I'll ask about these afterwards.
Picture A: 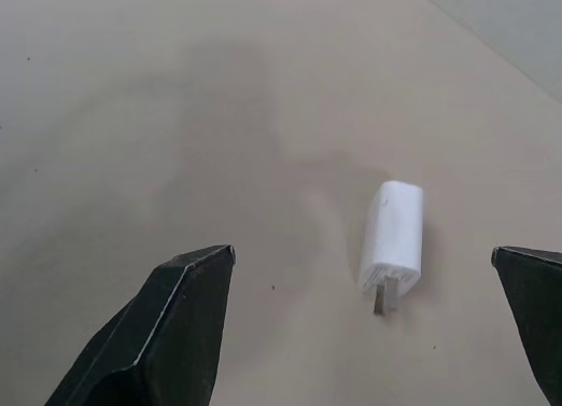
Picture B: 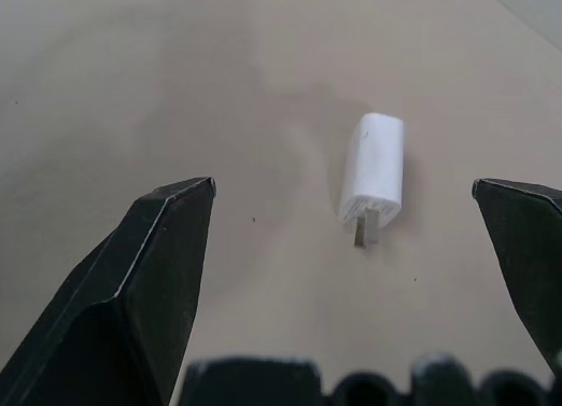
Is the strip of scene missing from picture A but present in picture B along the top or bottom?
Bottom.
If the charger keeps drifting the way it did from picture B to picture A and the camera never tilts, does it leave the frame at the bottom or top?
Bottom.
